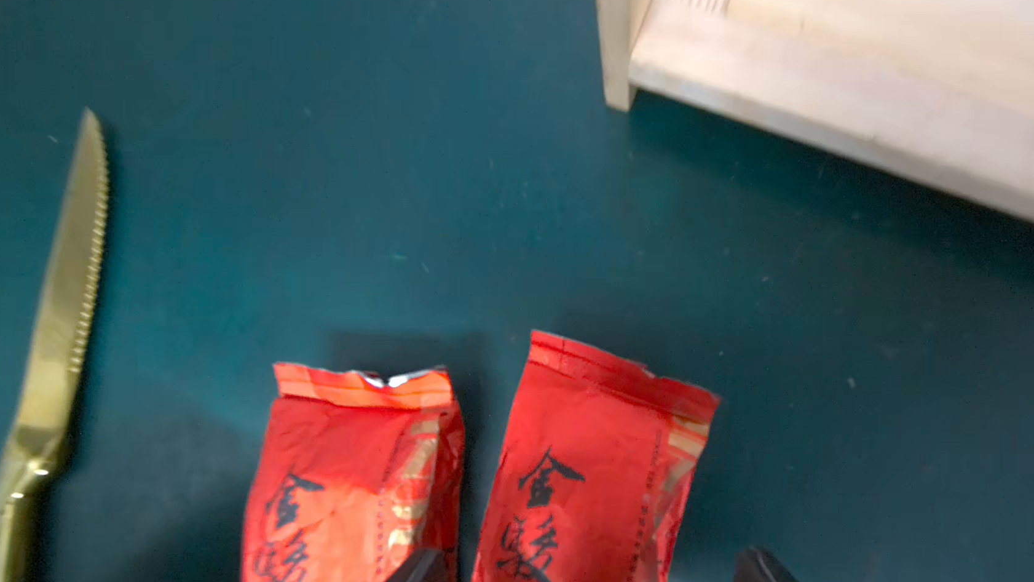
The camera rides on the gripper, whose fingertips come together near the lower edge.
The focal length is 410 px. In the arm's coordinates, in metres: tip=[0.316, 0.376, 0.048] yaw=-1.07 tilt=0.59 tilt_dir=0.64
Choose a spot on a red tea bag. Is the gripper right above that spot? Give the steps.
Red tea bag: pixel (605, 436)
Going straight down, the gripper lands at: (585, 560)
Gap right in the picture ~ 0.004 m
Gap up in the picture ~ 0.028 m
Picture right, in the arm's axes = (cos(yaw), sin(yaw)) = (cos(-1.07), sin(-1.07)) = (0.480, -0.877)
Picture up, in the arm's axes = (-sin(yaw), cos(yaw)) = (0.877, 0.480)
Move = gap right * picture right + gap up * picture up = 0.004 * (0.480, -0.877) + 0.028 * (0.877, 0.480) = (0.026, 0.010) m
Target = tip + move = (0.316, 0.376) + (0.026, 0.010) = (0.342, 0.386) m
Distance to move = sqrt(0.026**2 + 0.010**2) = 0.028 m
Lined up (within 0.02 m)? 0.028 >= 0.02, so no
